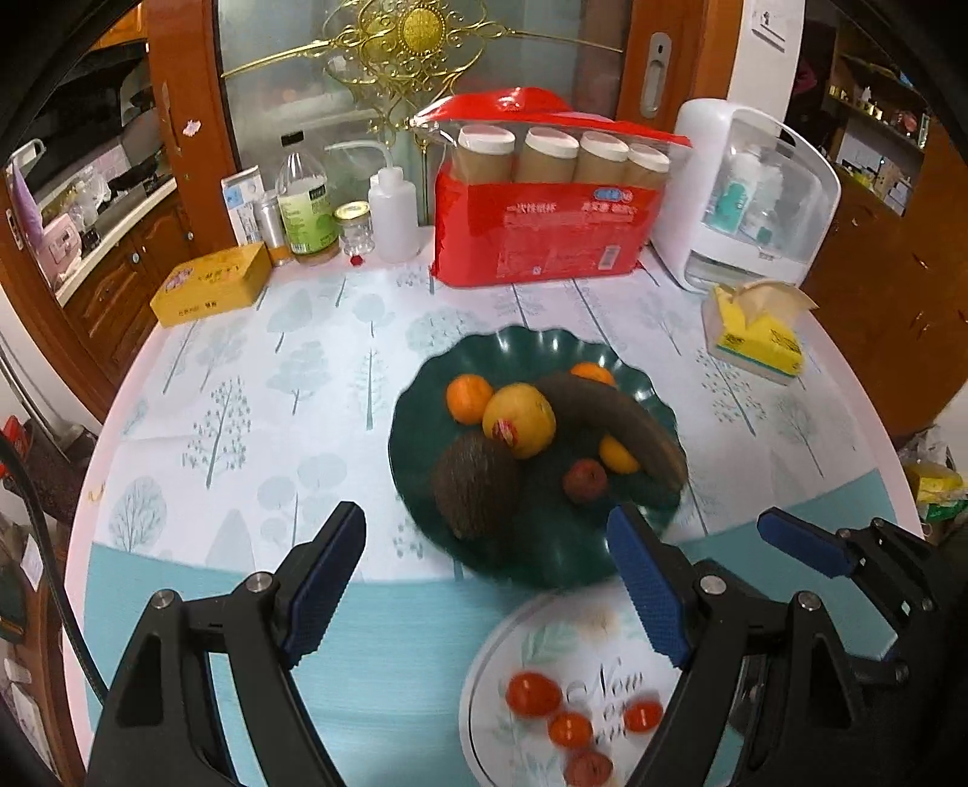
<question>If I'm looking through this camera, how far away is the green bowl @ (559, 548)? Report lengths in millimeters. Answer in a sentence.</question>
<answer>The estimated depth of the green bowl @ (559, 548) from the camera is 252 mm.</answer>
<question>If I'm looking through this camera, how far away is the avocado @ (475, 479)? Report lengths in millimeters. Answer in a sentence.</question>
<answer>The estimated depth of the avocado @ (475, 479) from the camera is 229 mm.</answer>
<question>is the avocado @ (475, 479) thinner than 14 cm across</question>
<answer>Yes.</answer>
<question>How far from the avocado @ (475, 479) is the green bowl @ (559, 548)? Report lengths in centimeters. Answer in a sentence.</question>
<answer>The green bowl @ (559, 548) and the avocado @ (475, 479) sit about 8.6 cm from each other.</answer>
